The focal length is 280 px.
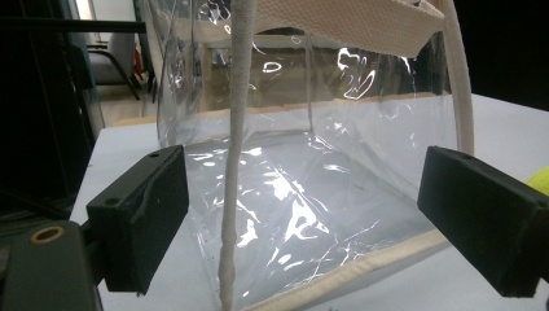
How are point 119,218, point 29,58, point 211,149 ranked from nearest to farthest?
point 119,218 < point 211,149 < point 29,58

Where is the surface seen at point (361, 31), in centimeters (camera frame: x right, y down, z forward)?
(4.1, -5.9, 13.3)

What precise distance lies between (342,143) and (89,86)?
106.2 cm

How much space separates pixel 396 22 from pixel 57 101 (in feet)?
3.939

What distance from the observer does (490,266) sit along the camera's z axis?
76 mm

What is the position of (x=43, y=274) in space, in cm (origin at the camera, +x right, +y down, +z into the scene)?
(-4.0, 2.0, 4.8)

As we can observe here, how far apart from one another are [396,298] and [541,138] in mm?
456

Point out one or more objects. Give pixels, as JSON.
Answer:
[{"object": "clear bag", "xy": [311, 170]}]

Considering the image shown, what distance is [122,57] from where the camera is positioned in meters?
2.383

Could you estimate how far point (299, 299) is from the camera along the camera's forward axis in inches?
6.50

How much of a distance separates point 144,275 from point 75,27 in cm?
82.9

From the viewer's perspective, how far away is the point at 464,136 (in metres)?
0.211

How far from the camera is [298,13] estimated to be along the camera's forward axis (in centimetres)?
12.1

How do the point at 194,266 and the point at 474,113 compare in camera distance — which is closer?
the point at 194,266

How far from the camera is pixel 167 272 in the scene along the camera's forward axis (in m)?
0.196

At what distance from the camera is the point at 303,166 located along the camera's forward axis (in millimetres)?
330

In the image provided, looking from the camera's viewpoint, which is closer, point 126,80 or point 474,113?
point 474,113

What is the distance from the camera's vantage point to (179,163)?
92 mm
